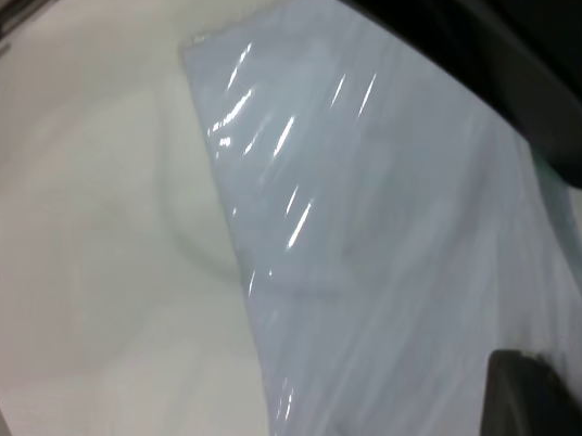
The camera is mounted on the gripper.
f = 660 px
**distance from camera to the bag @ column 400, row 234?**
It's roughly 312 millimetres from the lens.

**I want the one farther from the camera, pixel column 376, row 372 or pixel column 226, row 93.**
The farther one is pixel column 226, row 93.

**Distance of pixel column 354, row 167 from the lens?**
Approximately 327 millimetres.

